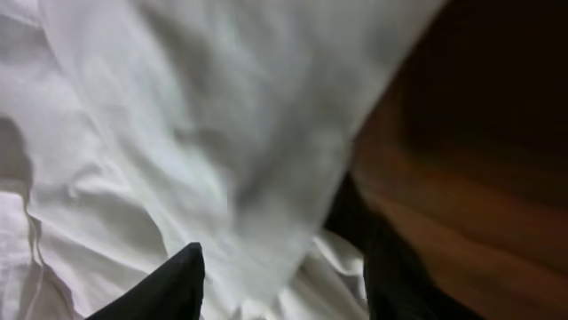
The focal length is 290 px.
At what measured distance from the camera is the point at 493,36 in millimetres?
104

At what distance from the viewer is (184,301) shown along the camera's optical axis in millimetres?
78

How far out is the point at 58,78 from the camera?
0.154 metres

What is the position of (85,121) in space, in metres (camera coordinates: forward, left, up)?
(0.158, 0.108, 0.021)

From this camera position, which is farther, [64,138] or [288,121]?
[64,138]

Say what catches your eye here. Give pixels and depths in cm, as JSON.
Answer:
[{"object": "T-shirt", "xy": [177, 133], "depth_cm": 13.6}]

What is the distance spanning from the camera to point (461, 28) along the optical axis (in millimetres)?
105

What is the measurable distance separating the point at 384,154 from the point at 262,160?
0.054 metres

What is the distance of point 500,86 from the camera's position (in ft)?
0.353

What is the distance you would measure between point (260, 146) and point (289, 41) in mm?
46

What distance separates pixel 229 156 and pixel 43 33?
0.120 m

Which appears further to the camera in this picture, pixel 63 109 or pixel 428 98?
pixel 63 109

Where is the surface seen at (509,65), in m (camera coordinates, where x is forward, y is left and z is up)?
(0.105, -0.084, 0.034)

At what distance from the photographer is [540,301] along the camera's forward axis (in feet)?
0.421

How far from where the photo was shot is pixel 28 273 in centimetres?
19.9

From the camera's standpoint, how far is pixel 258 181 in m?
0.132

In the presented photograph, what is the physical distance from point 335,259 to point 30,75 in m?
0.189

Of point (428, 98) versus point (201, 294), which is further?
point (428, 98)
